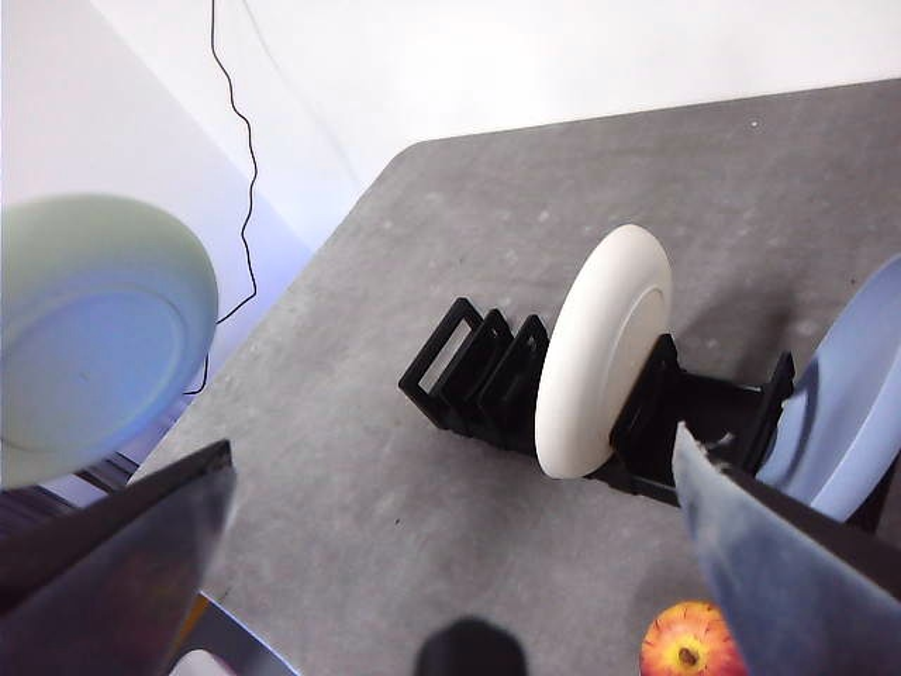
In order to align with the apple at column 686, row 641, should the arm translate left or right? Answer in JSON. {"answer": "right"}
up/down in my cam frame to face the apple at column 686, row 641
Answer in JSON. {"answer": "down"}
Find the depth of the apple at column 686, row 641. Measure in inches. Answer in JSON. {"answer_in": 15.0}
